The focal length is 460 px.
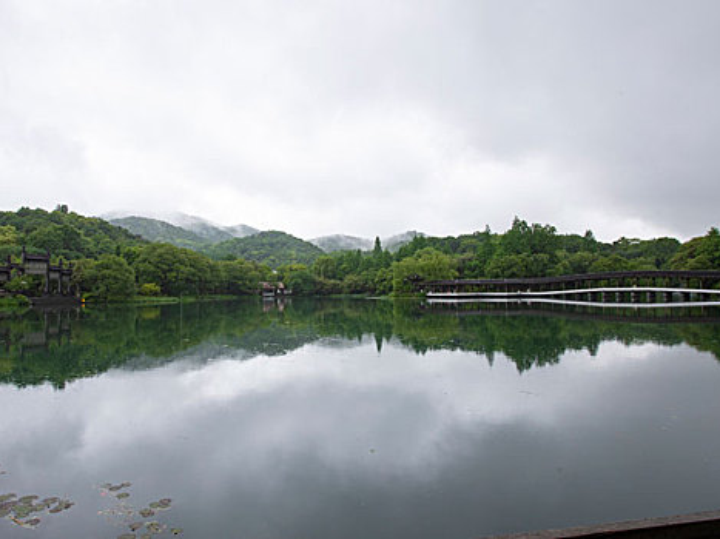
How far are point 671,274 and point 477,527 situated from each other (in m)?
45.5

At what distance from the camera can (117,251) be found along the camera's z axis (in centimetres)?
6820

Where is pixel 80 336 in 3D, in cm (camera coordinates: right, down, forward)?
(-1208, 291, 1871)

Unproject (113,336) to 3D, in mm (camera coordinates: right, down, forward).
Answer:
(-10682, 2906, 18848)

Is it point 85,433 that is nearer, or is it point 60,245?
point 85,433

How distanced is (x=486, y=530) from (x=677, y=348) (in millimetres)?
14734

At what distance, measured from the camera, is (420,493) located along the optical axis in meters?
5.09

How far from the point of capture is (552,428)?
7.48 metres

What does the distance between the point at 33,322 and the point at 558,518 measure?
1138 inches

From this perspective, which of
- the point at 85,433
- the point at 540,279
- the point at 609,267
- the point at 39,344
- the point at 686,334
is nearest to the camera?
the point at 85,433

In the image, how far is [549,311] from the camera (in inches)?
1350

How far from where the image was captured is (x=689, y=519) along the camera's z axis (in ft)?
11.2

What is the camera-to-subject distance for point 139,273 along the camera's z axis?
190 feet

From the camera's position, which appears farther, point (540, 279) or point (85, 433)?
point (540, 279)

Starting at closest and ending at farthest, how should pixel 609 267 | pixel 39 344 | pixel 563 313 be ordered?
1. pixel 39 344
2. pixel 563 313
3. pixel 609 267

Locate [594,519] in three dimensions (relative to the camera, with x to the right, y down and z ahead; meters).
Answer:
(2.21, 2.39, 4.59)

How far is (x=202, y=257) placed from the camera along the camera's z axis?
221 ft

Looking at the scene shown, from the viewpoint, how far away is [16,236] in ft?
211

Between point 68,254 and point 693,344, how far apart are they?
7245 centimetres

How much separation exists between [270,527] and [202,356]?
10.7 metres

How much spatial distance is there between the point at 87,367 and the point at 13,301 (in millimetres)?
35909

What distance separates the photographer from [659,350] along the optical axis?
1568 centimetres
